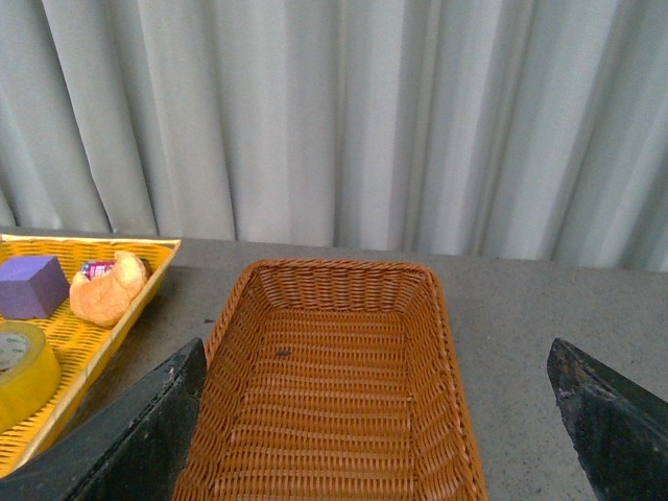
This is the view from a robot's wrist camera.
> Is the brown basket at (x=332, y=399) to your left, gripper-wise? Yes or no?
yes
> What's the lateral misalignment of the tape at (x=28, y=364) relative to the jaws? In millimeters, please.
The lateral shift required before the jaws line up with the tape at (x=28, y=364) is 304 mm left.
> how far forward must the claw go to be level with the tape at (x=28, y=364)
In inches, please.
Projected onto the approach axis, the distance from the fingertips to the tape at (x=28, y=364) comes to 8.4 in.
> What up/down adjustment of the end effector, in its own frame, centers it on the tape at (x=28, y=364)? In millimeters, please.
The gripper's vertical error to the tape at (x=28, y=364), expressed in its own frame, is 220 mm down.
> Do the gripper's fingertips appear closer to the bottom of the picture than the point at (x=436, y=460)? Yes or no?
No.
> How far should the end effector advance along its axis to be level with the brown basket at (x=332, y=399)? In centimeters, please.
Measured along the approach axis, the fingertips are short of the brown basket at (x=332, y=399) by 21.2 cm.
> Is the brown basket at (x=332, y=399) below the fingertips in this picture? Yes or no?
Yes.
